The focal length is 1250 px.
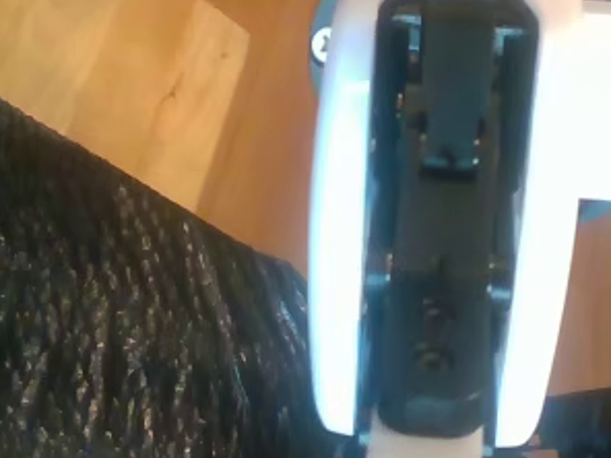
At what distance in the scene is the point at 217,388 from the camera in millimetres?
613

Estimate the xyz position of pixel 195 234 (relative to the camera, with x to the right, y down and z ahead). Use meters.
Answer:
(-0.053, 0.002, 0.620)

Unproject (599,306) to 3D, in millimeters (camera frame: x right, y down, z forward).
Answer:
(525, 140, 2215)

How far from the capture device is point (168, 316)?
0.601 metres

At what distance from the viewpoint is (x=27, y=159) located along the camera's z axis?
0.569 m

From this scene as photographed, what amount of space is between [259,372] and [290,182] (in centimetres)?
127.1

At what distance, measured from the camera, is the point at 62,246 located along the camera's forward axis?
57.2 cm

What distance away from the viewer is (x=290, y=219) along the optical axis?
188.1cm

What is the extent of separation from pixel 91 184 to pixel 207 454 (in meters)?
0.137

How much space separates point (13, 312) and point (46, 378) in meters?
0.032

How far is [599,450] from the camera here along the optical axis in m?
0.614

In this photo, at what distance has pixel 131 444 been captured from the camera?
581mm

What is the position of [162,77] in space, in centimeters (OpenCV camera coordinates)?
(-8.3, -8.9, 74.7)

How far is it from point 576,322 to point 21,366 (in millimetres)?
1721

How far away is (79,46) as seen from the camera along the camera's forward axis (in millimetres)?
717

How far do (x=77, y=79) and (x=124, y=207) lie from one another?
0.467 ft

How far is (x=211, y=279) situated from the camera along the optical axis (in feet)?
2.038
